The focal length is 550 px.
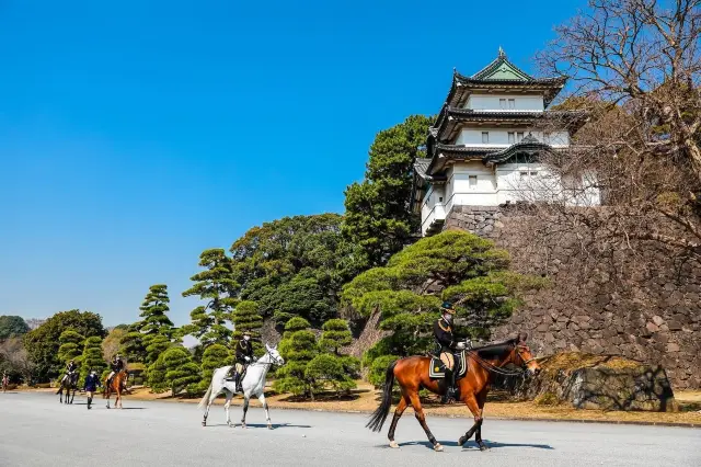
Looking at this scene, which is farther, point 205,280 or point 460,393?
point 205,280

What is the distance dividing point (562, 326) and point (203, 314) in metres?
20.3

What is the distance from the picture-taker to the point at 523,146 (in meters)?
31.3

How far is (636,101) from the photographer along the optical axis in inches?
652

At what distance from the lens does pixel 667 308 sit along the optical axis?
2736 centimetres

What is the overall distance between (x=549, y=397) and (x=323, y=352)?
10056mm

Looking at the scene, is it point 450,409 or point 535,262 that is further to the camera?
point 535,262

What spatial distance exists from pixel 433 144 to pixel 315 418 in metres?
26.5

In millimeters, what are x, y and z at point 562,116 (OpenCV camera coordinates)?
(6756, -3718, 17406)

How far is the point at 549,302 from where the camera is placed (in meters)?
28.0

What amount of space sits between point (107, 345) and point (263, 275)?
1635 centimetres

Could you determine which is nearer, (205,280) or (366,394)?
(366,394)

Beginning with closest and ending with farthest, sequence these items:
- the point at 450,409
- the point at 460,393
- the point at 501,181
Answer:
the point at 460,393 < the point at 450,409 < the point at 501,181

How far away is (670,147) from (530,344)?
13.6 metres

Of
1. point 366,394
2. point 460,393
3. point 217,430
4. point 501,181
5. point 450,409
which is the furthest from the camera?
point 501,181

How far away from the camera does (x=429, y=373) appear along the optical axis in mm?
10250

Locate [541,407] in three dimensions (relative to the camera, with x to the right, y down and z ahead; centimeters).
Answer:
(619, 562, 1769)

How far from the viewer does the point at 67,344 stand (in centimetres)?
4256

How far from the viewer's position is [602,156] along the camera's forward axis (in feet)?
52.9

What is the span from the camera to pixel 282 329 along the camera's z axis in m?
46.8

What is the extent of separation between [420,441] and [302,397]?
1459 cm

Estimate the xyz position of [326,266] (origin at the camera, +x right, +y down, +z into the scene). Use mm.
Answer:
(-2174, 3084, 50406)

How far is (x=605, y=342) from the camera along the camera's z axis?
26953 mm
